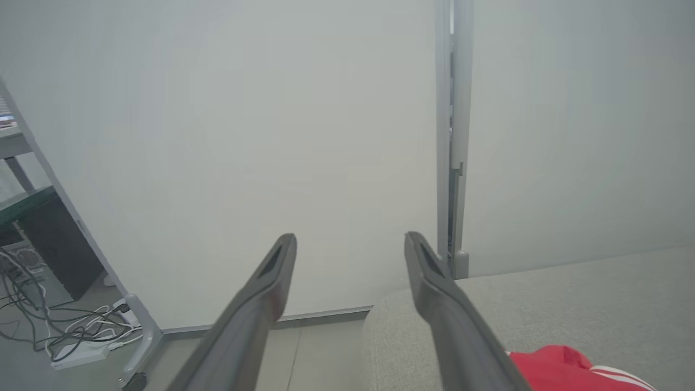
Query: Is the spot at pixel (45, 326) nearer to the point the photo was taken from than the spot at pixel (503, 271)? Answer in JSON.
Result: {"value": false}
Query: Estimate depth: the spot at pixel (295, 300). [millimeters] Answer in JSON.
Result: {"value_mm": 795}
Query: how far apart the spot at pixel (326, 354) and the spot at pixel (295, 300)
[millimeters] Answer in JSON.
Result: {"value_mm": 174}
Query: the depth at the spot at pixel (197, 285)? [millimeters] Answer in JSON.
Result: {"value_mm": 779}
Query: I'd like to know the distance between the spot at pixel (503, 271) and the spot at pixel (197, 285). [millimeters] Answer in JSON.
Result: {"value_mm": 885}
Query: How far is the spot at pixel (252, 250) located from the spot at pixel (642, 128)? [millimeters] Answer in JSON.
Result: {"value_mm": 1015}
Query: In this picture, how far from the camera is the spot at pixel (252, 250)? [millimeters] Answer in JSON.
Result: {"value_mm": 733}
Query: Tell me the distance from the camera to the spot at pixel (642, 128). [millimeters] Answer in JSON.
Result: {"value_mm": 602}
